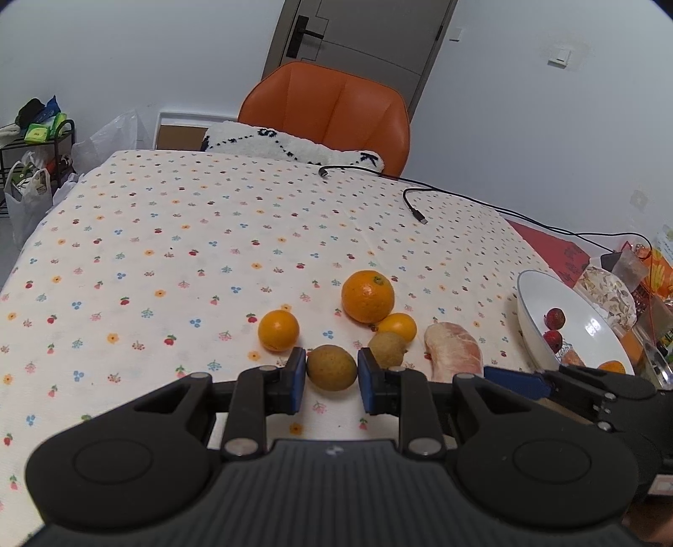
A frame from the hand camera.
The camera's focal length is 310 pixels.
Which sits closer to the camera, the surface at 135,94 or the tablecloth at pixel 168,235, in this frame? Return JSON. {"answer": "tablecloth at pixel 168,235"}
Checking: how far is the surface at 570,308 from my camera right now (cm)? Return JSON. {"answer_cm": 32.2}
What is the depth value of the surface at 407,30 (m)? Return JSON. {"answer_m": 1.268}
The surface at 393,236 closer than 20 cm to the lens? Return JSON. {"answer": false}
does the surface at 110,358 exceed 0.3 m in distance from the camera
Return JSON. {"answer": false}
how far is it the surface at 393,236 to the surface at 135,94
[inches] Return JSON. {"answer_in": 62.3}
